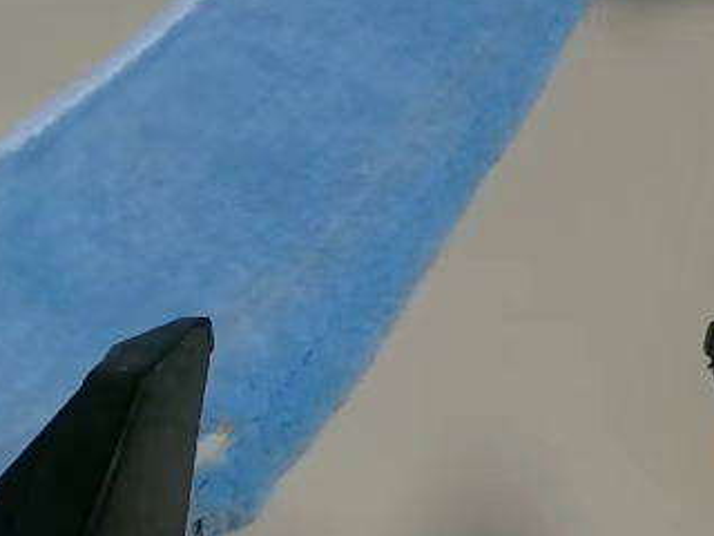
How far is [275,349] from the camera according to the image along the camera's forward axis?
7.67 inches

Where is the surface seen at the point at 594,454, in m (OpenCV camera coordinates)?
(0.051, 0.040, 0.189)

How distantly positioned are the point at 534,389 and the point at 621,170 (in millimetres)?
80

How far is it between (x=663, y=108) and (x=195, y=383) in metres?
0.197

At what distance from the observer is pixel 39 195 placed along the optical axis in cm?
21.3

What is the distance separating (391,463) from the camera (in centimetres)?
18.5

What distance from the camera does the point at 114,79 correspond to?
242 millimetres

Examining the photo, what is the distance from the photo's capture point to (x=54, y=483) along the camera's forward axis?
0.083 m

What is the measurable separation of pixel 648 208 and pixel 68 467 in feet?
0.623

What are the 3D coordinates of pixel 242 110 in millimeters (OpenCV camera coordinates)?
(-31, -43, 239)

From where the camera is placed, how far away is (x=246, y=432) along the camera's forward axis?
0.596ft

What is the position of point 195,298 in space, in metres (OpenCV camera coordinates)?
(-0.036, 0.007, 0.199)

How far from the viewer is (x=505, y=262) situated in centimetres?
22.2

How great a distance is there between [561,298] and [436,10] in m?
0.114

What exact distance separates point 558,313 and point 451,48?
0.099m

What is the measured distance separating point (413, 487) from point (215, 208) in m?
0.083

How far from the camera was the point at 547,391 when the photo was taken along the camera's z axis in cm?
19.9

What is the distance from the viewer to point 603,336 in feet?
0.688

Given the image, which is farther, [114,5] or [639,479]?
[114,5]

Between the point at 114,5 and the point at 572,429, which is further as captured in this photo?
the point at 114,5
